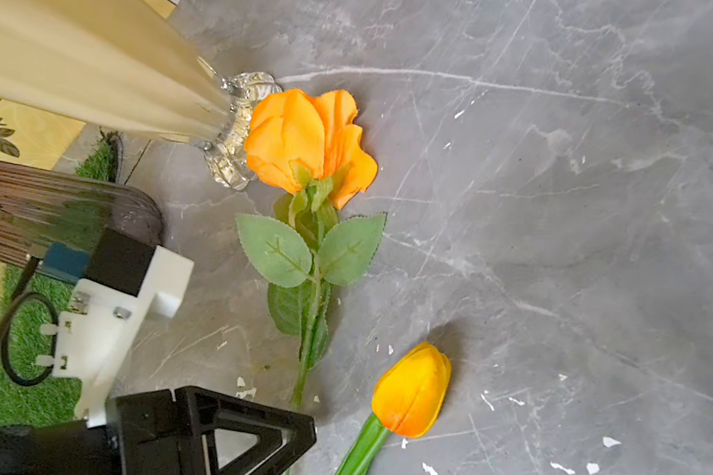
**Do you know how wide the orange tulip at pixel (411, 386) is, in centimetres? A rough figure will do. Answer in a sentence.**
The width of the orange tulip at pixel (411, 386) is 3 centimetres.

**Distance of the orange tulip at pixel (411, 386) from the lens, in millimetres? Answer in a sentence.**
The orange tulip at pixel (411, 386) lies at roughly 228 millimetres from the camera.

